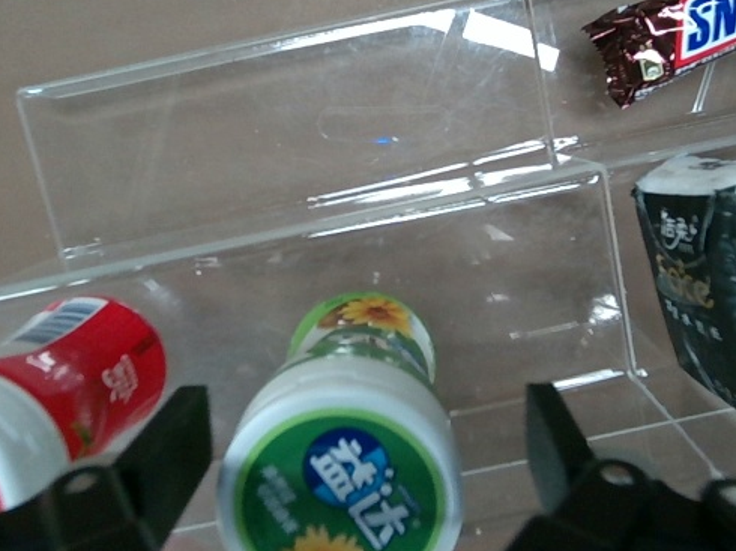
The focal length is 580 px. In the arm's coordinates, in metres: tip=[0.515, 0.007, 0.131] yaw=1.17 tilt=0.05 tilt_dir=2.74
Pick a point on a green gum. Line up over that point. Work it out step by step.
Green gum: pixel (341, 454)
Where the gripper would land: (372, 393)
Error right in the image: about -0.004 m
Error up in the image: about 0.002 m
Image right, in the arm's axes = (cos(yaw), sin(yaw)) = (cos(1.17), sin(1.17)) = (0.390, 0.921)
Image up, in the arm's axes = (-sin(yaw), cos(yaw)) = (-0.921, 0.390)
Move = error right * image right + error up * image up = -0.004 * (0.390, 0.921) + 0.002 * (-0.921, 0.390) = (-0.003, -0.003) m
Target = tip + move = (0.515, 0.007) + (-0.003, -0.003) = (0.512, 0.004) m
Distance to move = sqrt((-0.003)^2 + (-0.003)^2) = 0.004 m
Lined up to begin with (within 0.02 m)? 0.004 < 0.02, so yes
